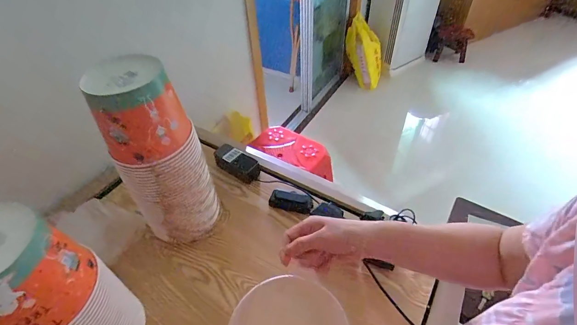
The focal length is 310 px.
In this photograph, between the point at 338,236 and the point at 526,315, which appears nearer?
the point at 526,315

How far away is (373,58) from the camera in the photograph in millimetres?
2379

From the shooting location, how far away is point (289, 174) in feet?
2.848

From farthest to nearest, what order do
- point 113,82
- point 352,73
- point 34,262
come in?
point 352,73, point 113,82, point 34,262

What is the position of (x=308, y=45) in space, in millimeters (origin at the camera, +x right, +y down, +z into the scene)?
(137, -782, 2106)

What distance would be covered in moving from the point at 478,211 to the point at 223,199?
94.8 centimetres

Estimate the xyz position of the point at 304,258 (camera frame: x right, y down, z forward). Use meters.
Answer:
(0.021, 0.126, 0.414)

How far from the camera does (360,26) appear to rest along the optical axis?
2.294m

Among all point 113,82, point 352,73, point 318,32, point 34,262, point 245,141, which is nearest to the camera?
point 34,262

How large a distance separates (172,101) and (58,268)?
0.968ft

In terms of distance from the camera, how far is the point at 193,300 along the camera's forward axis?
2.055 feet

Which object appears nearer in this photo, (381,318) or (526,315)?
(526,315)

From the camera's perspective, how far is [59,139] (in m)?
0.761

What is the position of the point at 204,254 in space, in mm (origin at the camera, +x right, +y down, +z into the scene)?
(-187, 205, 704)

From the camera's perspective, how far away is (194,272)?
67.1 cm

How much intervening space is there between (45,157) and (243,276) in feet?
1.821

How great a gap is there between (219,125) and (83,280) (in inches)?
39.60

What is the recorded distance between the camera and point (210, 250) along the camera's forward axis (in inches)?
27.96

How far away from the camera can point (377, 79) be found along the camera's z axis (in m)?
2.623

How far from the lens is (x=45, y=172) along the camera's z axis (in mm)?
757

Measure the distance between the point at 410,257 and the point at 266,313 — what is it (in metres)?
0.295

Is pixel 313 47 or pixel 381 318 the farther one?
pixel 313 47

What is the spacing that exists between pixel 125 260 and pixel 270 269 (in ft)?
1.034
